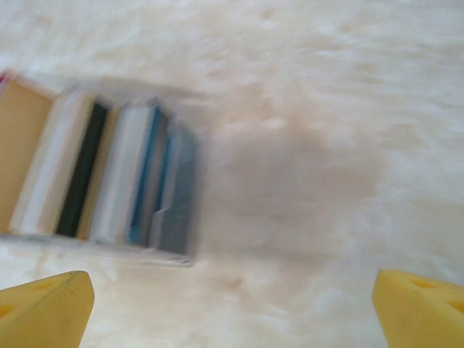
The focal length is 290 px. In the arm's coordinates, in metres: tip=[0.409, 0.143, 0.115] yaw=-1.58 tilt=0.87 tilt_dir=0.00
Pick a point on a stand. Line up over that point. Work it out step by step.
Stand: pixel (177, 210)
Where the gripper would land: (235, 294)
Offset right in the image ~ -0.036 m
Offset up in the image ~ 0.050 m
Image right, in the arm's axes = (cos(yaw), sin(yaw)) = (cos(-1.58), sin(-1.58)) = (-0.009, -1.000)
Image up, in the arm's axes = (-sin(yaw), cos(yaw)) = (1.000, -0.009)
Move = offset right * image right + offset up * image up = -0.036 * (-0.009, -1.000) + 0.050 * (1.000, -0.009) = (0.050, 0.036) m
New position = tip + move = (0.409, 0.143) + (0.050, 0.036) = (0.459, 0.179) m
Distance to move = sqrt(0.050**2 + 0.036**2) = 0.062 m
Lined up before moving (within 0.02 m)? 0.062 >= 0.02, so no
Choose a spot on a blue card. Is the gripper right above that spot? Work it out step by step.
Blue card: pixel (150, 175)
Where the gripper would land: (235, 294)
Offset right in the image ~ -0.049 m
Offset up in the image ~ 0.064 m
Image right, in the arm's axes = (cos(yaw), sin(yaw)) = (cos(-1.58), sin(-1.58)) = (-0.009, -1.000)
Image up, in the arm's axes = (-sin(yaw), cos(yaw)) = (1.000, -0.009)
Move = offset right * image right + offset up * image up = -0.049 * (-0.009, -1.000) + 0.064 * (1.000, -0.009) = (0.064, 0.048) m
New position = tip + move = (0.409, 0.143) + (0.064, 0.048) = (0.473, 0.191) m
Distance to move = sqrt(0.064**2 + 0.048**2) = 0.080 m
Lined up (within 0.02 m)? 0.080 >= 0.02, so no
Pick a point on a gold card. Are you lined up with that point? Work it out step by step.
Gold card: pixel (22, 155)
Where the gripper would land: (235, 294)
Offset right in the image ~ -0.117 m
Offset up in the image ~ 0.069 m
Image right, in the arm's axes = (cos(yaw), sin(yaw)) = (cos(-1.58), sin(-1.58)) = (-0.009, -1.000)
Image up, in the arm's axes = (-sin(yaw), cos(yaw)) = (1.000, -0.009)
Move = offset right * image right + offset up * image up = -0.117 * (-0.009, -1.000) + 0.069 * (1.000, -0.009) = (0.070, 0.116) m
New position = tip + move = (0.409, 0.143) + (0.070, 0.116) = (0.479, 0.259) m
Distance to move = sqrt(0.070**2 + 0.116**2) = 0.135 m
Lined up (within 0.02 m)? 0.135 >= 0.02, so no
